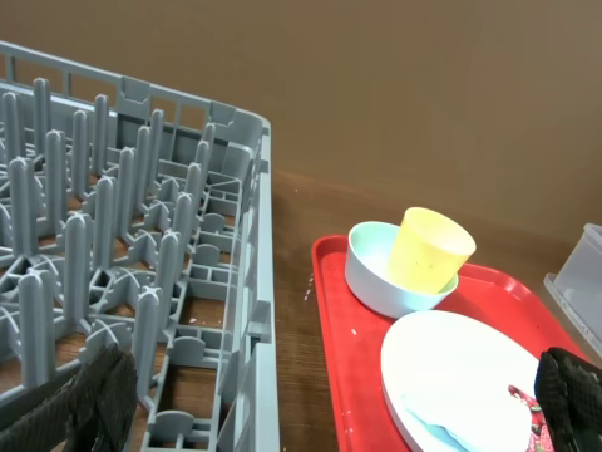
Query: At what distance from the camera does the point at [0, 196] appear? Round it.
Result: ~37 cm
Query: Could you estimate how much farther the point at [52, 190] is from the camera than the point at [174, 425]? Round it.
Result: ~12 cm
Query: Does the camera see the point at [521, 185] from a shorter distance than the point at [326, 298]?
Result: no
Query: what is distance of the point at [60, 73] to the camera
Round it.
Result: ~47 cm
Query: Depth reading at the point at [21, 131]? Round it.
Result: ~40 cm
